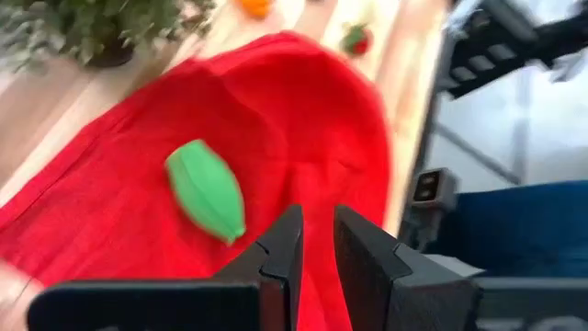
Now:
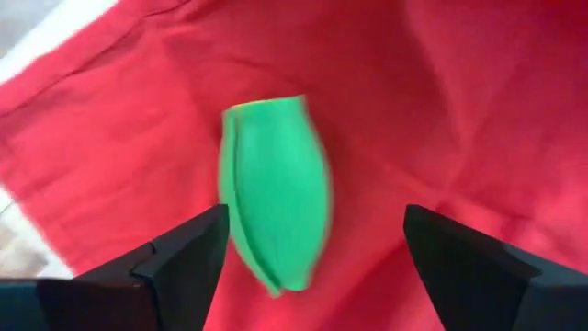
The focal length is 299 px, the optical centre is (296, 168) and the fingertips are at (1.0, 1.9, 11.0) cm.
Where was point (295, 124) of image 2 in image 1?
[204, 151]
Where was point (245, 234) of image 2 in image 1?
[210, 209]
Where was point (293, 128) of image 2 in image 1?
[204, 153]
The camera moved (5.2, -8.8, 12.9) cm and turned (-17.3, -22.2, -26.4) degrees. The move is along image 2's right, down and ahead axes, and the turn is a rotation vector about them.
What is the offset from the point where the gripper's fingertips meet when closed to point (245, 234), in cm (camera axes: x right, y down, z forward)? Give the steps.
In image 1: (210, 209)
Lens distortion: small
Without the rotation = (210, 209) rotated by (17.3, 22.2, 26.4) degrees = (336, 105)
Shift in y = 105 − 234 = -129 px
Pixels from centre = 105 − 168 = -63 px
Depth = (focal length × move down − pixels from centre × move ahead) ÷ shift = (299 × (-8.8) − (-63) × 12.9) ÷ (-129) = (-2631.2 − (-812.7)) ÷ (-129) = -1818.5 ÷ (-129) = 14.1 cm
Right of the camera = (x − centre x) × depth ÷ focal length = (245 − 296) × 14.1 ÷ 299 = -2.4 cm
Down from the camera = (y − centre y) × depth ÷ focal length = (234 − 168) × 14.1 ÷ 299 = 3.1 cm
From the fingertips = (right, down, depth) − fingertips = (-2.4, 3.1, 14.1) − (1.0, 1.9, 11.0) = (-3.4, 1.2, 3.1) cm
Would the fingertips close on that exact spot? no
